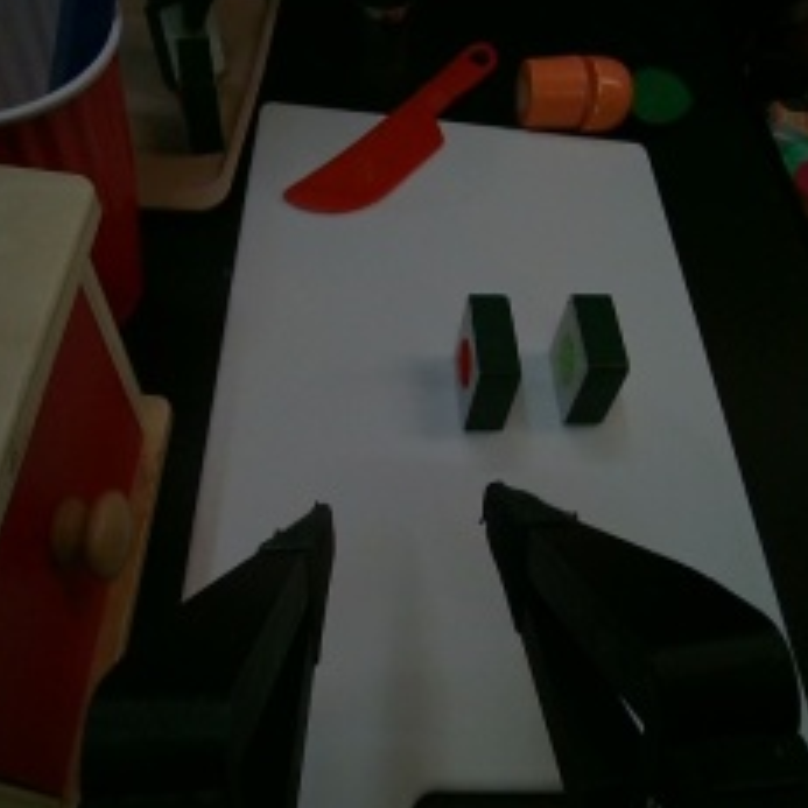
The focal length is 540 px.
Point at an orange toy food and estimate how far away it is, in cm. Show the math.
Position in the image: (582, 96)
Edge pixels: (519, 94), (631, 94)
Size in pixels = 631 - 519 = 112 px
True size: about 7.4 cm
Distance from the camera = focal length * true size / size in pixels = 540 * 7.4 / 112 = 35.7 cm
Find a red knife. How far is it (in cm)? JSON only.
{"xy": [390, 138], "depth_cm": 34.1}
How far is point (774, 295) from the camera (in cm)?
32.6
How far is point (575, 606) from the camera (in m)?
0.09
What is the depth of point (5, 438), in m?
0.13
